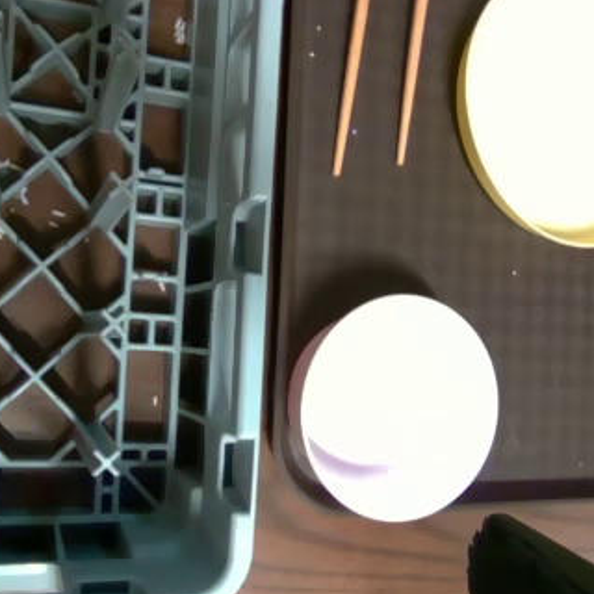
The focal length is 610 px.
<question>In the wrist camera image, does the thin wooden chopstick at (361, 25) need to be moved right or left to be at the yellow plate at (570, 104)?</question>
<answer>right</answer>
<question>With this view, which vertical direction should the gripper go to avoid bumping into the yellow plate at (570, 104)?</question>
<answer>down</answer>
<question>Which vertical direction in the image should the gripper move in to avoid contact with the thin wooden chopstick at (361, 25)?</question>
<answer>down</answer>
